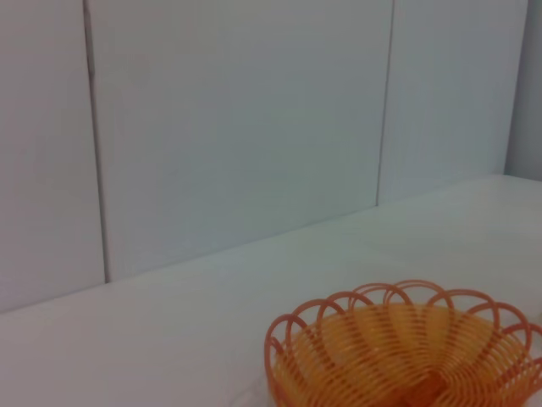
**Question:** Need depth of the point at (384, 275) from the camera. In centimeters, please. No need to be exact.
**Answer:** around 49 centimeters

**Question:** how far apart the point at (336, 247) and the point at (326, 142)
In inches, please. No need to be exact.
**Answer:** around 5 inches

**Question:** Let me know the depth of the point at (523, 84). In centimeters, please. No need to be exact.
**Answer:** around 89 centimeters

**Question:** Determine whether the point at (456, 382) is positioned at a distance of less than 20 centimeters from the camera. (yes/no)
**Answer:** no

